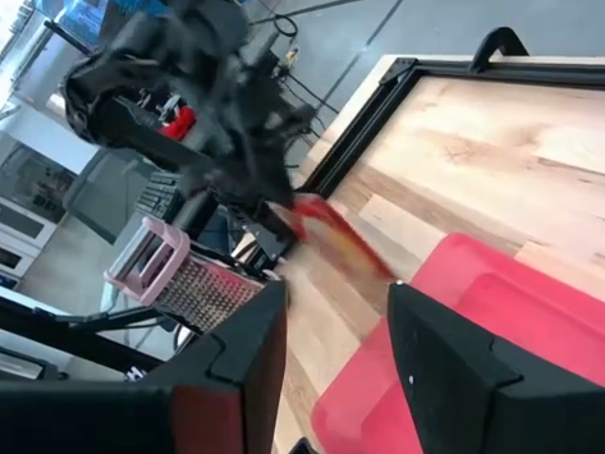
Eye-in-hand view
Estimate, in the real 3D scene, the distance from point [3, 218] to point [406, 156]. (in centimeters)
about 573.4 centimeters

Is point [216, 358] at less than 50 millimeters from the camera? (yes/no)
no

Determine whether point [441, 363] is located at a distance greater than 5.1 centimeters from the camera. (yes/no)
yes

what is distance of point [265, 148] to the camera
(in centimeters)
about 45.2 centimeters

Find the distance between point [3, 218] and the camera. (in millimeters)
about 4969 millimeters

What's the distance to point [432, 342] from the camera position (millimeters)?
about 78 millimeters

